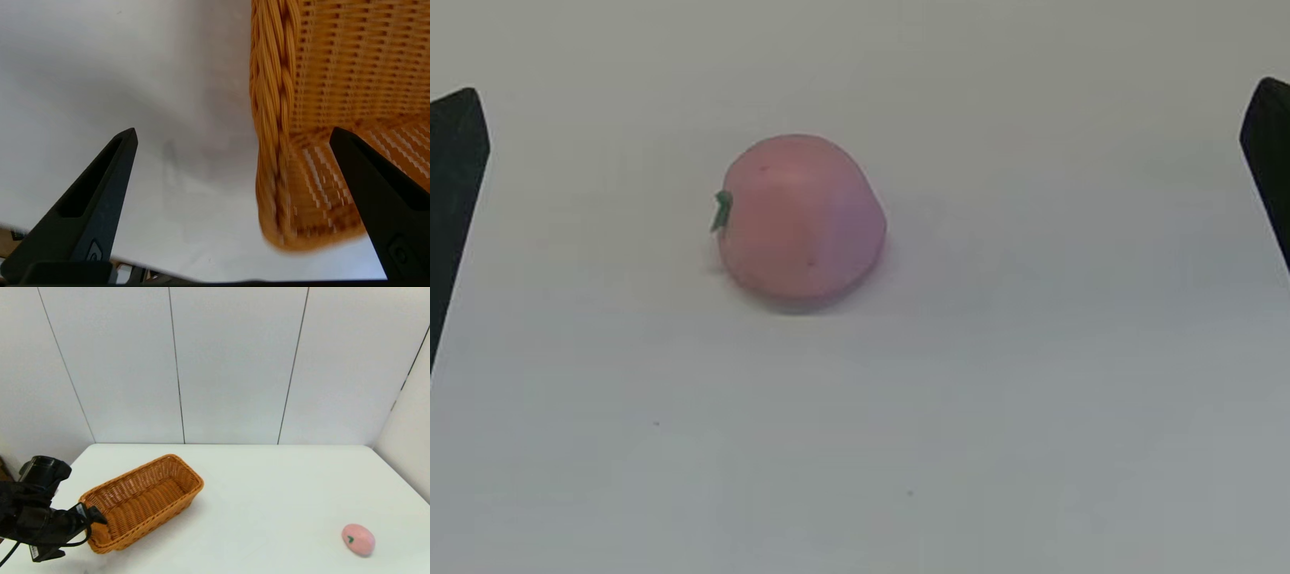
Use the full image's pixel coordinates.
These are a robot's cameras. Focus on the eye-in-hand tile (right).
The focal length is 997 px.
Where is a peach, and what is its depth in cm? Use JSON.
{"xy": [799, 217], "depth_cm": 33.9}
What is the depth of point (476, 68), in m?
0.493
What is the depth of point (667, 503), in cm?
30.6
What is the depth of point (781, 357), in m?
0.349
